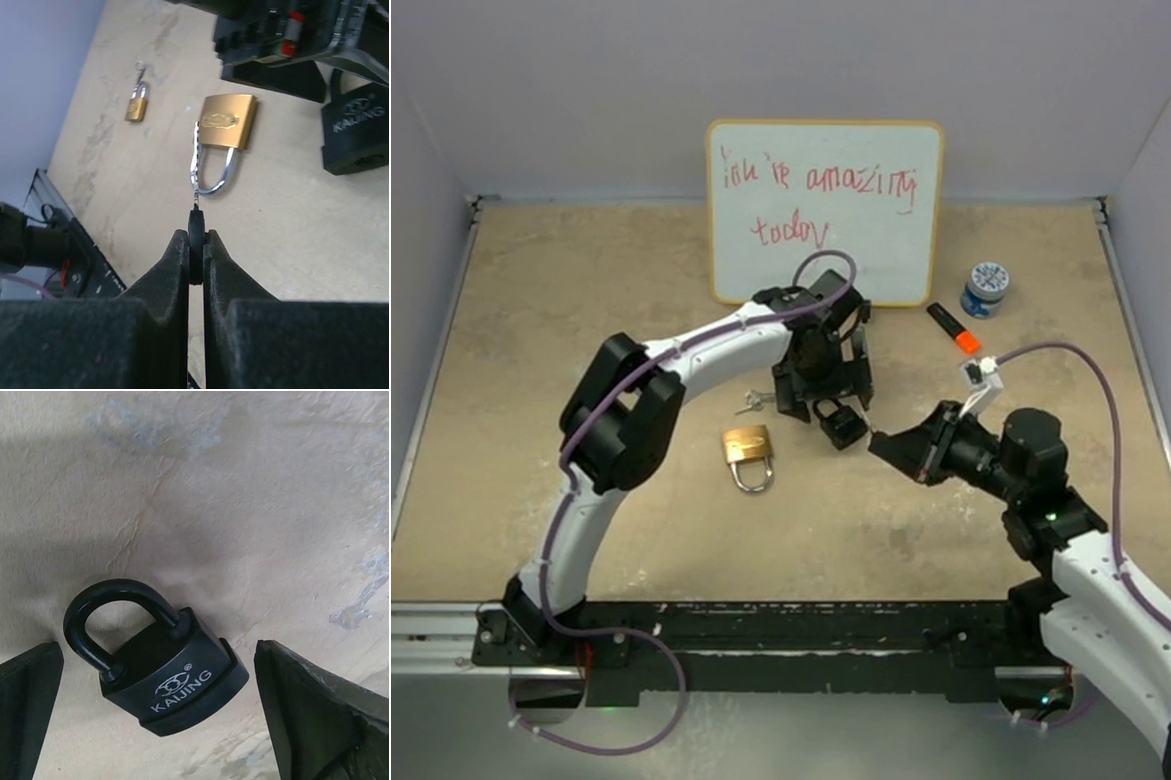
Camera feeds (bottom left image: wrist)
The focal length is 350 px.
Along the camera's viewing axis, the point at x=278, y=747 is 5 inches out.
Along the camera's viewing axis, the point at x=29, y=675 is 4 inches out.
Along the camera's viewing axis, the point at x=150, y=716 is 6 inches out.
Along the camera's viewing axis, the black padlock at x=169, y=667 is 6 inches out.
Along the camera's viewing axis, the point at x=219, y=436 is 5 inches out.
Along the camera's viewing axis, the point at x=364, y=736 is 3 inches out.
